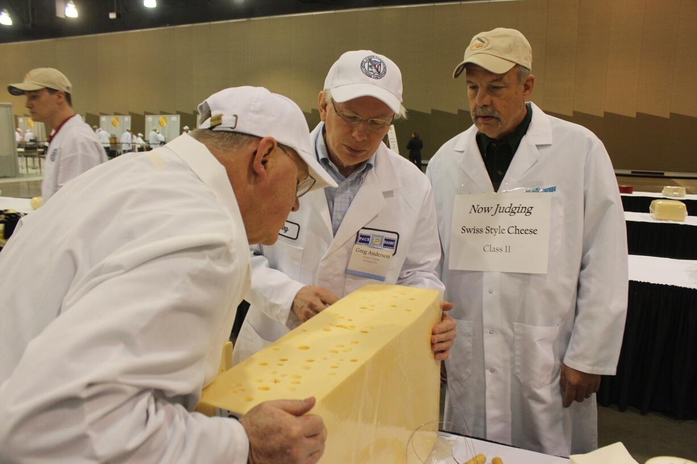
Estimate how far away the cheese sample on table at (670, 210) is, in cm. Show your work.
Opposite edges: (649, 209), (687, 212)
Physical span ≈ 31.3 cm
Span in the image = √((687 - 649)² + (212 - 209)²) = 38 px
Focal length ≈ 510 px
Depth = focal length × physical span / span in the image = 510 × 31.3 / 38 = 420.1 cm
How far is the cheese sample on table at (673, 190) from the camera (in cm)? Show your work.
Opposite edges: (661, 191), (686, 192)
Physical span ≈ 25.9 cm
Span in the image = √((686 - 661)² + (192 - 191)²) = 25 px
Depth = focal length × physical span / span in the image = 510 × 25.9 / 25 = 528.4 cm
